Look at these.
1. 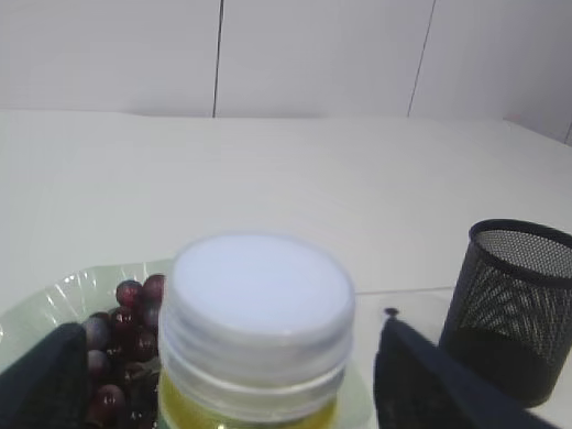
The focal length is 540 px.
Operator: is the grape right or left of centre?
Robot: Left
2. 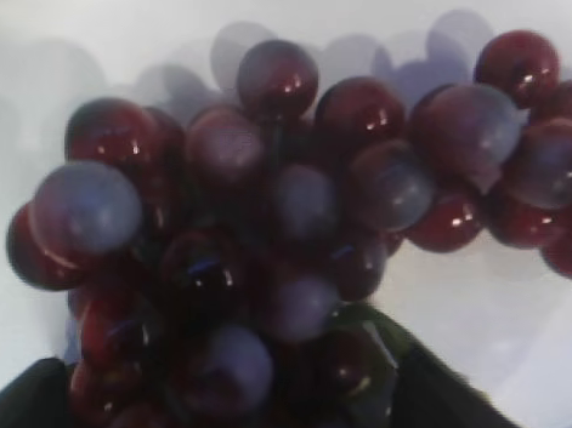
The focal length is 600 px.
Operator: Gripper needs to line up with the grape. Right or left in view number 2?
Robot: Right
